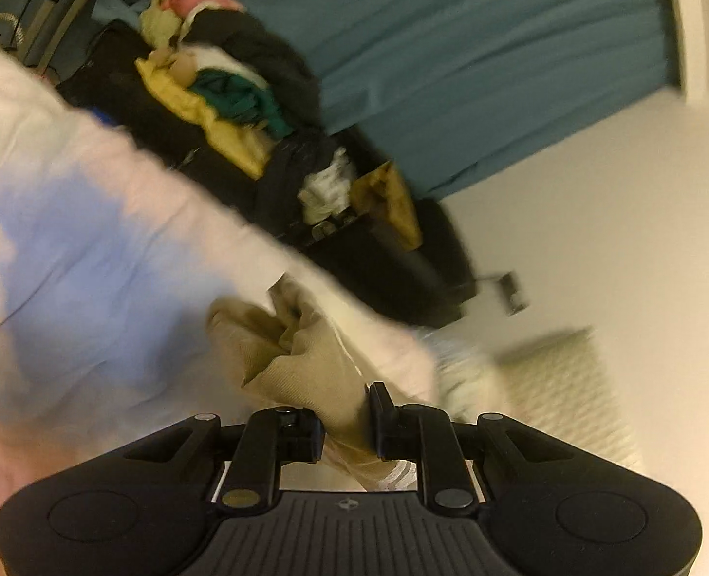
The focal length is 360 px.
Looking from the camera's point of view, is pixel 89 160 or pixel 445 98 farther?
pixel 445 98

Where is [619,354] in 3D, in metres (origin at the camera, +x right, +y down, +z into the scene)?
(1.050, 0.239, 1.158)

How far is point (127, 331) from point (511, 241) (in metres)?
1.58

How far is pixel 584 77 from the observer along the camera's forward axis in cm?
124.7

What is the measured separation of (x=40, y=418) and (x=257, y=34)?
0.99 meters

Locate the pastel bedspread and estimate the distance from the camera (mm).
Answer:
(78, 259), 244 mm

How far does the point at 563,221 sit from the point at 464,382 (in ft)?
3.30

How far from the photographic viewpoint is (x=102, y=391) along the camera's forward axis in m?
0.22

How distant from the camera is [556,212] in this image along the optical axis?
4.758 feet

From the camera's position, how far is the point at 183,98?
2.409 feet

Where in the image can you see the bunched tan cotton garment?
(312, 371)

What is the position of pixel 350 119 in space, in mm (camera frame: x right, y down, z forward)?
(-11, -655, 1315)

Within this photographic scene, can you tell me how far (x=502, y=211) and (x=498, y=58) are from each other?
712 millimetres

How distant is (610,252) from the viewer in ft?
4.17

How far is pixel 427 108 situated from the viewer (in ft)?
4.46

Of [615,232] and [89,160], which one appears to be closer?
[89,160]

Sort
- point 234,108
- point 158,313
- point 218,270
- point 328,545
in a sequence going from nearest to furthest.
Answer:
point 328,545
point 158,313
point 218,270
point 234,108

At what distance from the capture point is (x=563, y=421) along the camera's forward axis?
1.12 meters

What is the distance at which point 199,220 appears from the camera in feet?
1.30
